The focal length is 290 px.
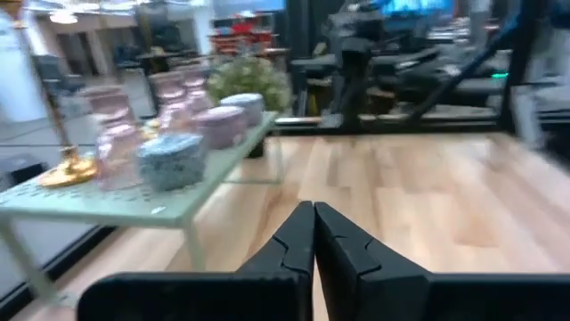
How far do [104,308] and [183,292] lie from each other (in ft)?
0.034

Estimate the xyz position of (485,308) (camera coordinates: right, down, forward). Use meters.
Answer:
(0.025, 0.018, 0.036)

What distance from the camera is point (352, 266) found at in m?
0.062

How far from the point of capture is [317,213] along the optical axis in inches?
3.66

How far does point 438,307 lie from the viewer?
0.118ft

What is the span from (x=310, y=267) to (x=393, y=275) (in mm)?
17

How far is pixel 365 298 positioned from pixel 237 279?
0.031m

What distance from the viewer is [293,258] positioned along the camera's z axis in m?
0.064

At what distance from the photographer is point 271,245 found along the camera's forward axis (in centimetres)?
7.1

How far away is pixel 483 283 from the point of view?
3.5cm

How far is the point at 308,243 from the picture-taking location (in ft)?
0.234

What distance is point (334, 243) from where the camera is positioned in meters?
0.074

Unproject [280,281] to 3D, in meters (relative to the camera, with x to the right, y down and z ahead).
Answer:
(-0.001, 0.014, 0.035)

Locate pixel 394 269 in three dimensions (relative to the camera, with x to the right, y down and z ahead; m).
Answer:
(0.022, 0.022, 0.059)

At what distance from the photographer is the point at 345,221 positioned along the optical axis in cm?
8.6

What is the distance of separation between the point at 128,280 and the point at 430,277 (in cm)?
3.7
